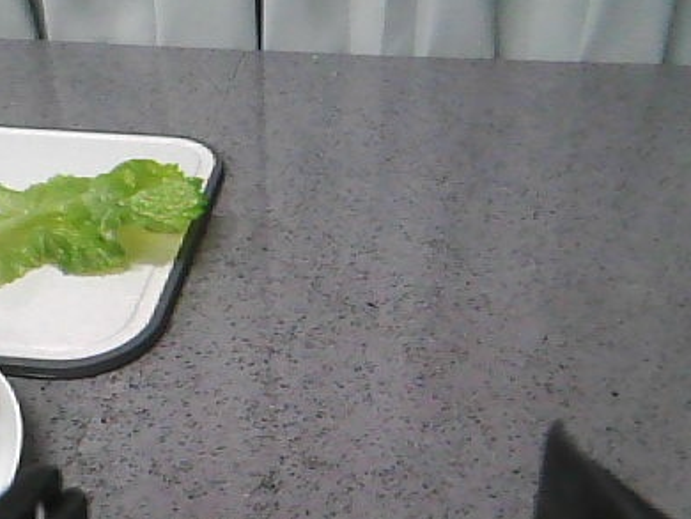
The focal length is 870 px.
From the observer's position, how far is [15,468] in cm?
33.5

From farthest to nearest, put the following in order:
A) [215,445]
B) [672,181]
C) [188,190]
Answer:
[672,181] → [188,190] → [215,445]

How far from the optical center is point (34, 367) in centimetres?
40.2

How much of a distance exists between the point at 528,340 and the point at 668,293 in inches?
3.67

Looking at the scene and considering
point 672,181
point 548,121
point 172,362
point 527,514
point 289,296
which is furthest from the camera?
point 548,121

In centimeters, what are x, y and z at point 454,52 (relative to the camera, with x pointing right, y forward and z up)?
(9.2, 75.9, 17.6)

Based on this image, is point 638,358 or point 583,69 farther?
point 583,69

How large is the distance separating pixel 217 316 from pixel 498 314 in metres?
0.147

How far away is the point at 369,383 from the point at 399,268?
99mm

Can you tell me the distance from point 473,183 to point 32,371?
1.006ft

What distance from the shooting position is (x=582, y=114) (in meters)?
0.671

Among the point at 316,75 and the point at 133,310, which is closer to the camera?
the point at 133,310

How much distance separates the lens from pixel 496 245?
51.7 centimetres

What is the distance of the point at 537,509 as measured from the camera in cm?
11.4

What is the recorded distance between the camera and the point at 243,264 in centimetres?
49.0

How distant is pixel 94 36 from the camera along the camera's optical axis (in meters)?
0.770

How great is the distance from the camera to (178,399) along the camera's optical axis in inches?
15.60

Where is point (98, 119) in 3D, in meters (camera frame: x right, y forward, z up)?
(-0.183, 0.641, 0.104)

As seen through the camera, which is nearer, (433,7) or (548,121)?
(548,121)

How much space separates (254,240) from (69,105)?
240 millimetres

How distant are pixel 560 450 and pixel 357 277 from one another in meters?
0.367

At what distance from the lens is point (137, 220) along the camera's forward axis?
0.472 meters

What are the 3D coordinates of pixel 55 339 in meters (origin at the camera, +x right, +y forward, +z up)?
(-0.142, 0.419, -0.039)
